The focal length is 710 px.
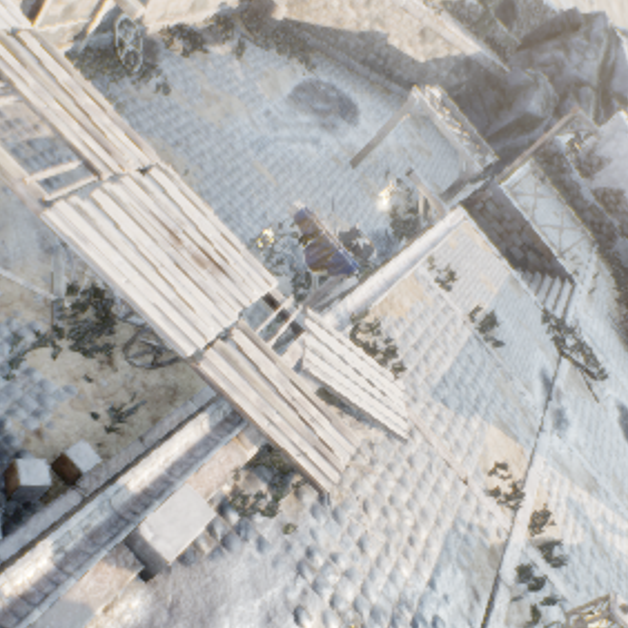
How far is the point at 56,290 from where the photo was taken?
12.0 meters

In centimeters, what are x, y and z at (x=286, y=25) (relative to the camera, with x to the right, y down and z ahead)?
(-87, -995, 2719)

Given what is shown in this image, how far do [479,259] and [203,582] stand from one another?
12348mm

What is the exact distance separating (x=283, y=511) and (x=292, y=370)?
184cm

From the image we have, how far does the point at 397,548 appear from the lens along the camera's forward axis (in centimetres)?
826

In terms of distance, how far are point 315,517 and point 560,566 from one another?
5.00 meters

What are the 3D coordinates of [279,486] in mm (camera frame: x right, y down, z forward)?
(-358, 1886, 7510)

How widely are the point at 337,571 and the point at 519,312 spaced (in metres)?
10.7

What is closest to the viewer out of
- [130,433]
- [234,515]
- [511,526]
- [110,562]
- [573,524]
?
[110,562]

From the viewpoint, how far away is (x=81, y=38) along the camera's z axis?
1661cm

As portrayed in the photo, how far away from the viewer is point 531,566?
9.56 m

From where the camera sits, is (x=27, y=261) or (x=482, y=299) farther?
(x=482, y=299)

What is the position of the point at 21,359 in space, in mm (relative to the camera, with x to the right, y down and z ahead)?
(-4169, 730, 10513)

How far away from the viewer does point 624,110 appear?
32.2m

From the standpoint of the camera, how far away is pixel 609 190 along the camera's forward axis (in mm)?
27468

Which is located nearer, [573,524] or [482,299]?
[573,524]

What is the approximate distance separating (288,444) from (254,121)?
15.0 m

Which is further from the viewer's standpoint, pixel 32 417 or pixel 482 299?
pixel 482 299

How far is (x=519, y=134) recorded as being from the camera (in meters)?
34.1

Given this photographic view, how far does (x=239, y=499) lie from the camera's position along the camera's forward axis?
692 cm

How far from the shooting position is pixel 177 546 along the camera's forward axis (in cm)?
575

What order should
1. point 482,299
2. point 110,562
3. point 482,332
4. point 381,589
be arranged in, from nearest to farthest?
point 110,562, point 381,589, point 482,332, point 482,299

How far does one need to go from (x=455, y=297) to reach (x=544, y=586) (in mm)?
6277
